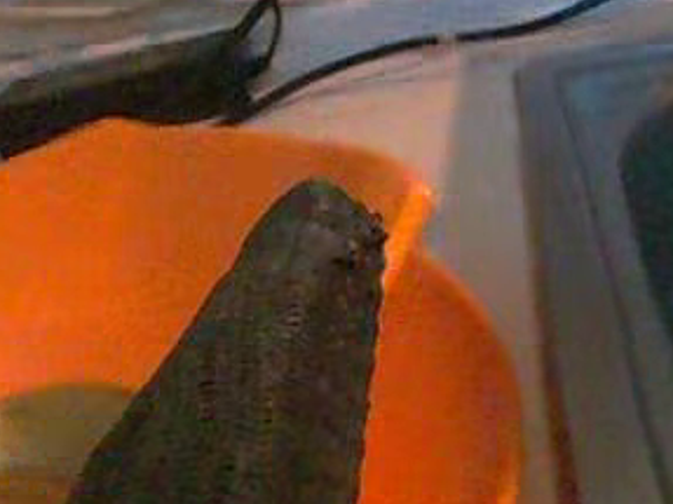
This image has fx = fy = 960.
d(the surface at (606, 502), the surface at (238, 33)) (centimetres) = 33.6
range to the surface at (315, 43) (centimetres) = 52.0
farther item, the surface at (610, 113) vs the surface at (52, 409) = surface at (610, 113)
